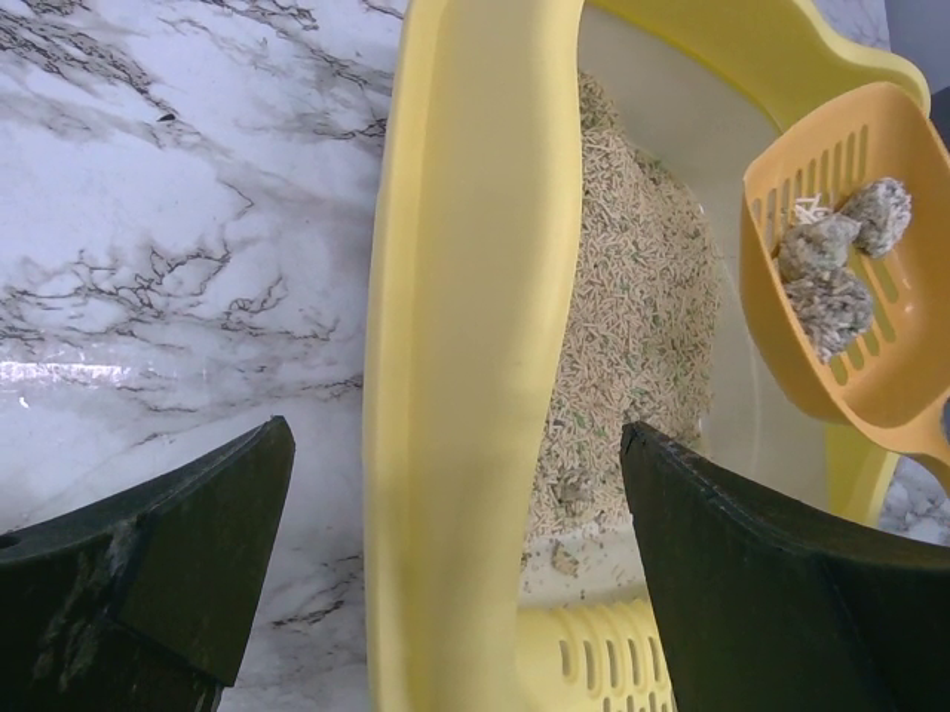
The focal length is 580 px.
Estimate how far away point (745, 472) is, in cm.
39.6
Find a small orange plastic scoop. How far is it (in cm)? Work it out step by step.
Pixel: (885, 386)
Endpoints: (845, 94), (845, 423)
Size in the image = 423 - 94 = 329 px
Real size ~ 11.1 cm
Depth = focal length * real size / size in the image = 580 * 11.1 / 329 = 19.6 cm
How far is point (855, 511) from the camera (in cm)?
30.5
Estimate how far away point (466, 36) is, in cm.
20.2
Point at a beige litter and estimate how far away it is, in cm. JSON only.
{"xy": [644, 303], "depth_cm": 35.5}
